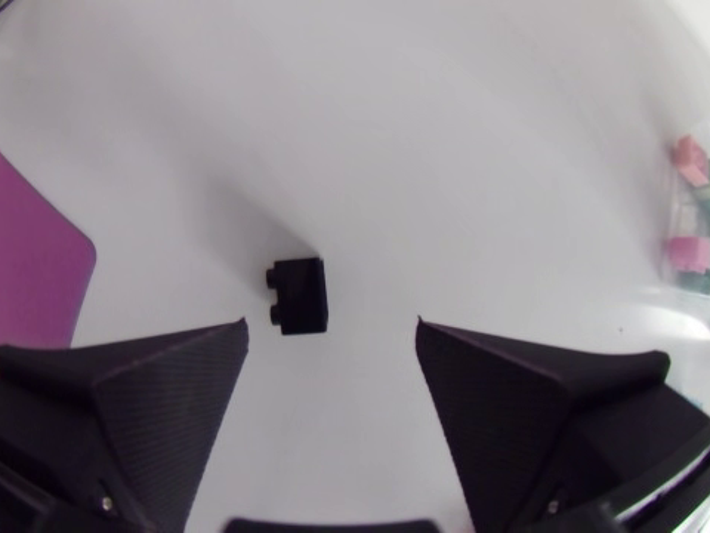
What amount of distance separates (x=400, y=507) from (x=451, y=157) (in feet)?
0.71

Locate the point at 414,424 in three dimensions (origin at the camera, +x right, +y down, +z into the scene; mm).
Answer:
(35, 89, 174)

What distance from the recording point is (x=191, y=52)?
15.7cm

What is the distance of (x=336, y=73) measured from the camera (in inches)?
6.43

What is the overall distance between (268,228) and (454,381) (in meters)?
0.12

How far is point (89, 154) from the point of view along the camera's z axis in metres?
0.16

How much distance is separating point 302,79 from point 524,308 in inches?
7.06

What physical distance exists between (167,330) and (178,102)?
0.433ft

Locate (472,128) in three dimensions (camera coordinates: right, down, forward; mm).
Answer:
(67, -76, 169)

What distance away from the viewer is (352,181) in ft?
0.55

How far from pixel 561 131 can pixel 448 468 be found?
0.726ft

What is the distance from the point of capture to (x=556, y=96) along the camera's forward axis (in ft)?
0.56

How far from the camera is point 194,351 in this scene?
70mm

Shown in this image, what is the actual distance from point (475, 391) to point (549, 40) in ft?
0.79

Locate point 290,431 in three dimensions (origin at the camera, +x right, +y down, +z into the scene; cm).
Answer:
(-3.4, 9.3, 17.0)

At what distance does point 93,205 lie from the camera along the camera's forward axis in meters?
0.16

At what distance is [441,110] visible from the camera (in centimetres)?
16.7

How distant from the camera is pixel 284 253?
0.544 feet
